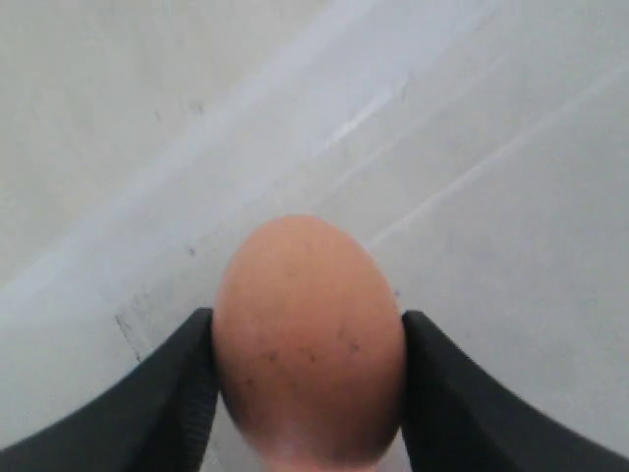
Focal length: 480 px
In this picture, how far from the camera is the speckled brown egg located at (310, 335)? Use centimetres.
9.7

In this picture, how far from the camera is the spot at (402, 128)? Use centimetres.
16.8

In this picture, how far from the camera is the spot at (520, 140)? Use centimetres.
16.1

